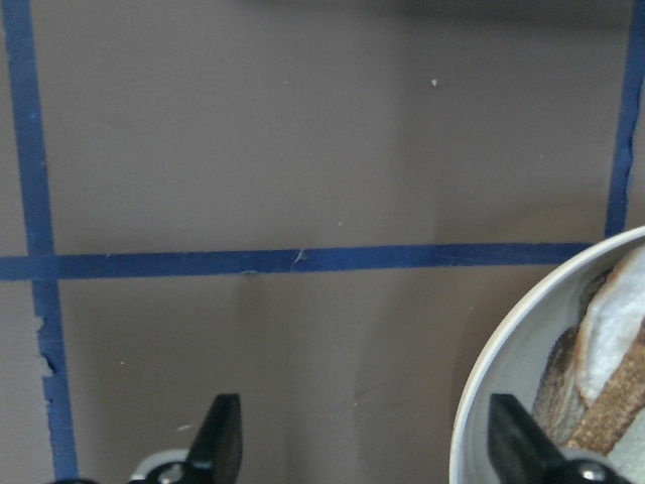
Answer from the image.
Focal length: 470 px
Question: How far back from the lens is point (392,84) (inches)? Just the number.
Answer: 7

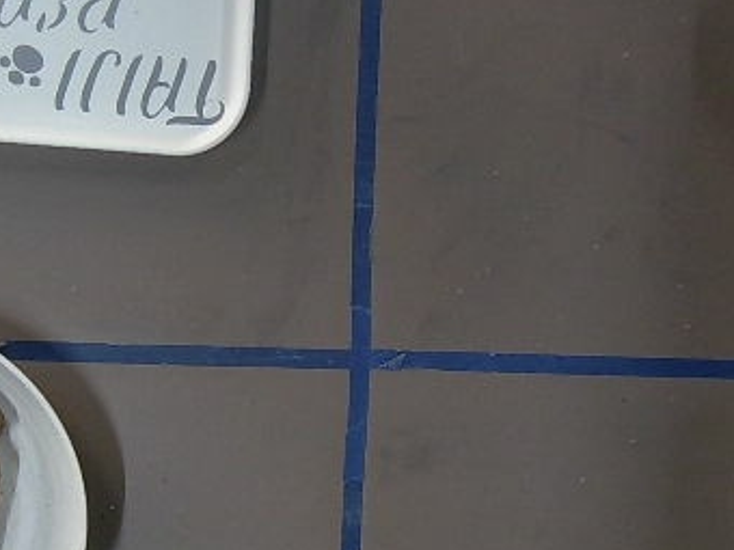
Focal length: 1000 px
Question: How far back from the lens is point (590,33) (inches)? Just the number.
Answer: 20

